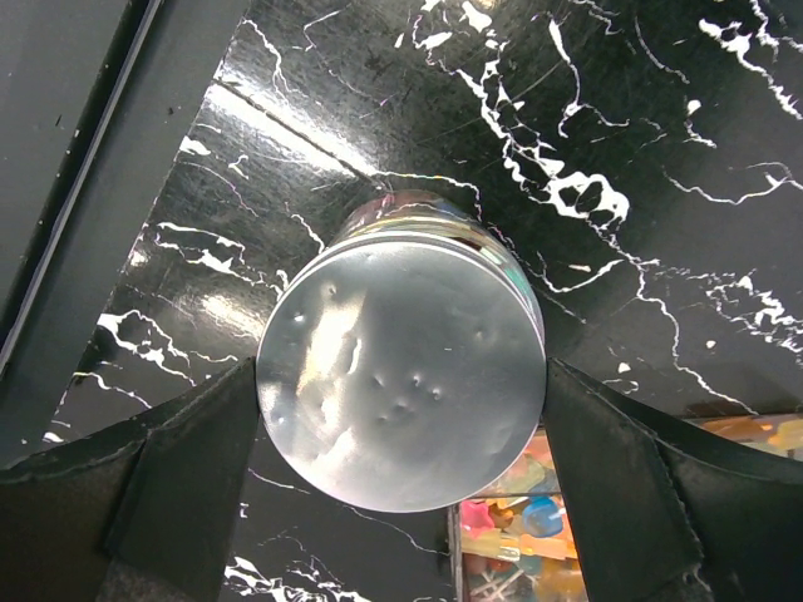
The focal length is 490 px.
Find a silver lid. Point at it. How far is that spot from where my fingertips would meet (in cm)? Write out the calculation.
Where the fingertips would meet: pixel (400, 370), depth ≈ 14.9 cm
Silver lid: pixel (403, 366), depth ≈ 13.7 cm
Ahead = object depth − fingertip depth = 13.7 − 14.9 = -1.2 cm
Right of the fingertips ≈ 0.1 cm
Down from the fingertips ≈ -0.3 cm
Distance = √(ahead² + right² + down²) = √((-1.2)² + 0.1² + (-0.3)²) = 1.2 cm
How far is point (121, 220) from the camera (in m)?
0.26
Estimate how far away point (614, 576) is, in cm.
9.7
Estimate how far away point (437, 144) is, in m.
0.23
